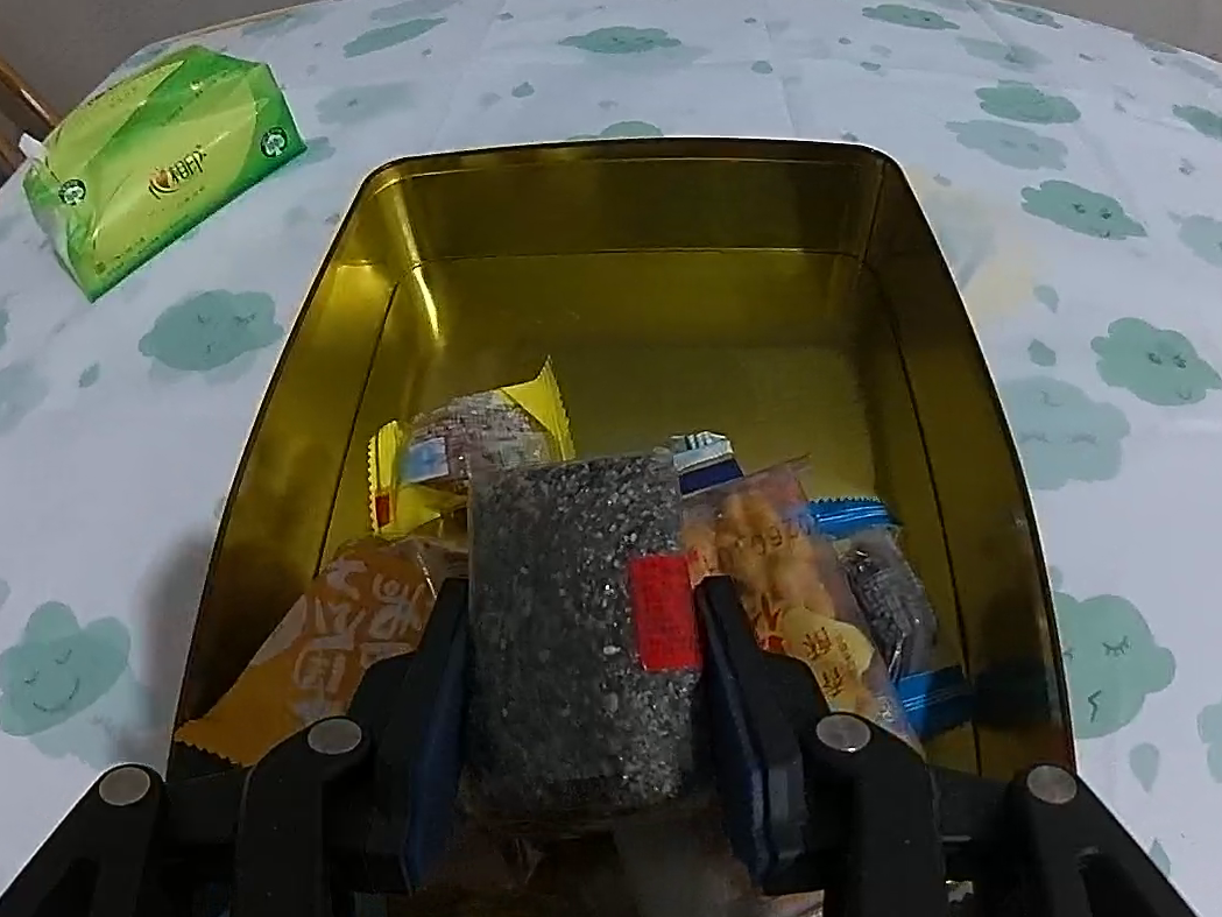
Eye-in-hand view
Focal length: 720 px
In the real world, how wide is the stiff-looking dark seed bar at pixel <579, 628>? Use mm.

I'd estimate 33 mm.

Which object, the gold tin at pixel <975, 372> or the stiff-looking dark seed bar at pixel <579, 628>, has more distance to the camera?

The gold tin lies farther out.

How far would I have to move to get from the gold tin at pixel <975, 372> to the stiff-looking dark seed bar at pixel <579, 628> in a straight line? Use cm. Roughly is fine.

Roughly 12 cm in a straight line.

